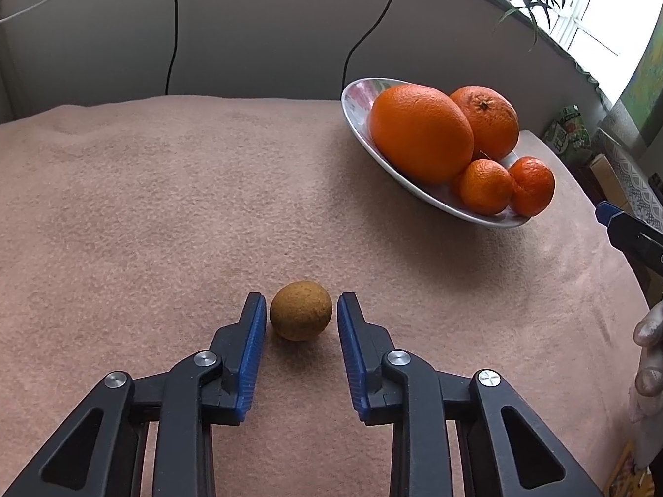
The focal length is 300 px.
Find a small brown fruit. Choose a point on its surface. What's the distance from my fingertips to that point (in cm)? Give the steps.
Where the fingertips would meet: at (301, 302), depth ≈ 13.1 cm
Small brown fruit: at (301, 308), depth ≈ 11.4 cm
Forward = object depth − fingertip depth = 11.4 − 13.1 = -1.7 cm
Right of the fingertips ≈ 0.0 cm
Down from the fingertips ≈ -0.2 cm
Distance = √(forward² + right² + down²) = √((-1.7)² + 0.0² + (-0.2)²) = 1.7 cm
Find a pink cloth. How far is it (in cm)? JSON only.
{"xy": [82, 244], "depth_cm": 12.7}
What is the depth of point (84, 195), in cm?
14.4
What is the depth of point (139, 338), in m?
0.109
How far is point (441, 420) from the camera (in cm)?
5.3
